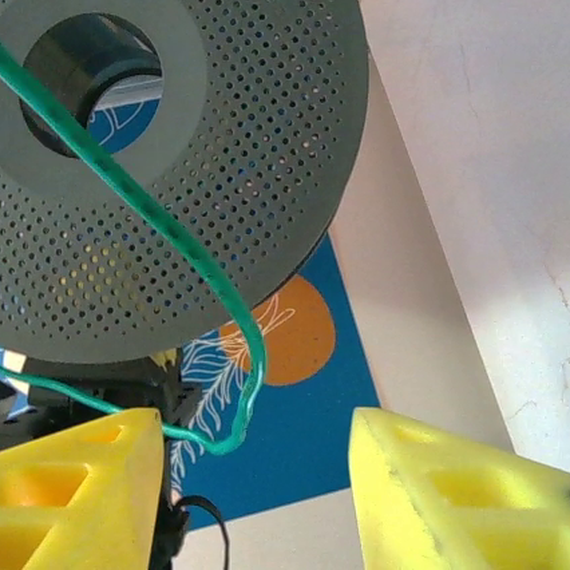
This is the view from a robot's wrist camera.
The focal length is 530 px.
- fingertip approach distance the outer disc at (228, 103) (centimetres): 11.5
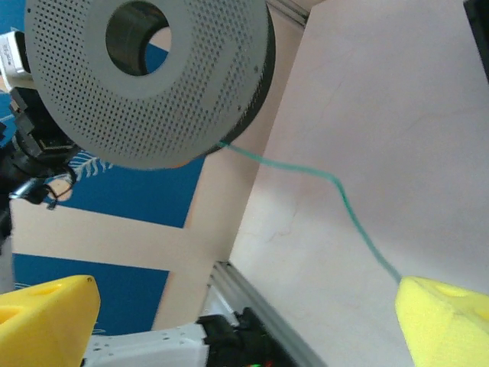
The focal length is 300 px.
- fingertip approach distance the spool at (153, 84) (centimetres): 16.6
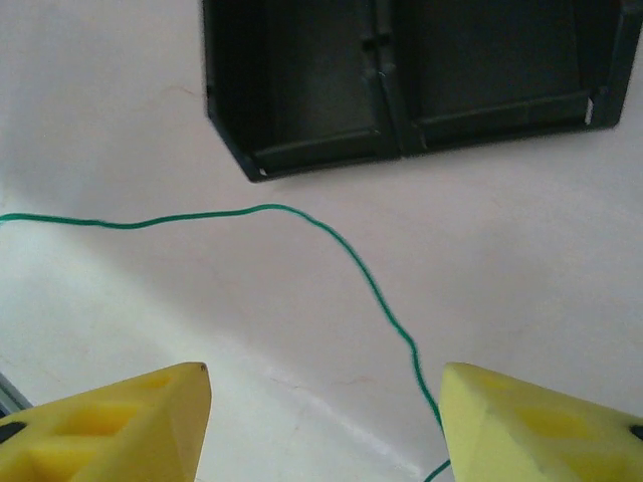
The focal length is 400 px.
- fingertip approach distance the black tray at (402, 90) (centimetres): 17.4
